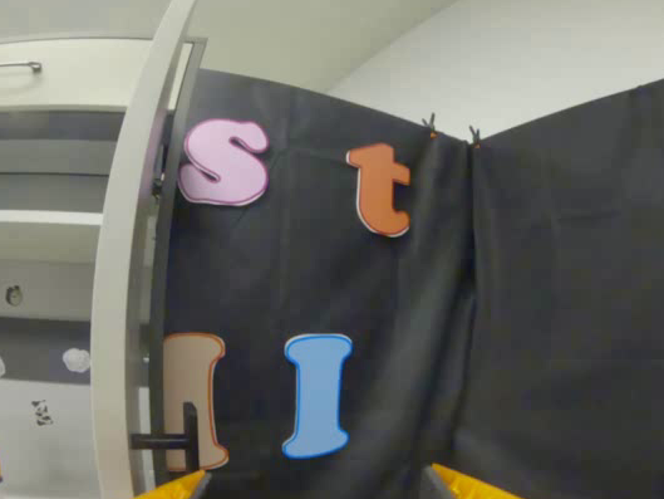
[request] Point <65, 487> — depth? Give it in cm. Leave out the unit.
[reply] 47.9
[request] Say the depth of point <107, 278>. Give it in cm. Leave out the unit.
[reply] 15.9
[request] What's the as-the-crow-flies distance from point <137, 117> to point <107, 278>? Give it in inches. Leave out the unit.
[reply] 3.8
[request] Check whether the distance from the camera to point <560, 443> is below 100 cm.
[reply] yes
